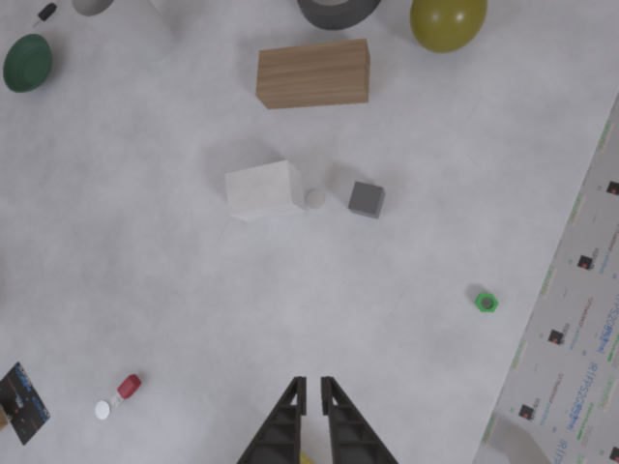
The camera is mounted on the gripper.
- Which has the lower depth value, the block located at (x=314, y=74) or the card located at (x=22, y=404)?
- The block.
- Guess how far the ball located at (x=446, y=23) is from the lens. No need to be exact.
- About 32 cm.
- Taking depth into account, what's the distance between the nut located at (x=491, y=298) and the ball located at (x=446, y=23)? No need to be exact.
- About 24 cm.
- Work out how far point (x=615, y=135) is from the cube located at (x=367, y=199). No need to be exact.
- About 118 cm.
